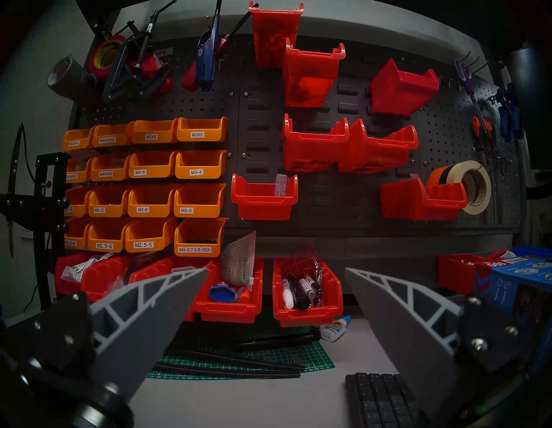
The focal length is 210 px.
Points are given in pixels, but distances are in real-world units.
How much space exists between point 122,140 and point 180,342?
42.4 centimetres

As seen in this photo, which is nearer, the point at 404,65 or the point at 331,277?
the point at 331,277

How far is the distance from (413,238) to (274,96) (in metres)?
0.491

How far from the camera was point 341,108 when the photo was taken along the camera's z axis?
488mm

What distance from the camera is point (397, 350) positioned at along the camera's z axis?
66 mm

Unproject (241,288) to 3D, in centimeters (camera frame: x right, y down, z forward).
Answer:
(-5.7, 12.7, 35.6)

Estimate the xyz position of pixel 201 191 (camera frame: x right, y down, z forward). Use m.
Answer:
(-0.164, -0.052, 0.462)

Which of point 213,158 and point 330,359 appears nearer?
point 330,359

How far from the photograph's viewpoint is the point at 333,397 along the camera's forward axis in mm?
253

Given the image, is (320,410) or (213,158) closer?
(320,410)

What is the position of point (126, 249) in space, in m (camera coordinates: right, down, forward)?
(-0.302, 0.069, 0.394)

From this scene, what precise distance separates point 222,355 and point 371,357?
26.4 cm

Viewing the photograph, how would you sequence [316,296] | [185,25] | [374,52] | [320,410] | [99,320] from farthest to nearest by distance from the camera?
1. [185,25]
2. [374,52]
3. [316,296]
4. [320,410]
5. [99,320]

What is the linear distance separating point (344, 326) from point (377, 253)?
184 mm

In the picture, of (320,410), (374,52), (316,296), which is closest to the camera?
(320,410)

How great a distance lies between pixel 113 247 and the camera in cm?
39.3

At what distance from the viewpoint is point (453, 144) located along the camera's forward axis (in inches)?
19.63

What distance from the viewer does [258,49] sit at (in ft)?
1.321

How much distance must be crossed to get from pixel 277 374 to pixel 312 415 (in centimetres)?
9.1

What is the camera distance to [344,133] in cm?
32.9

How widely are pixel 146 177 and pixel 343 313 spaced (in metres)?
0.560

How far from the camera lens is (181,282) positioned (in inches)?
3.46

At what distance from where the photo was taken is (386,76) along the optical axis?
0.398 metres
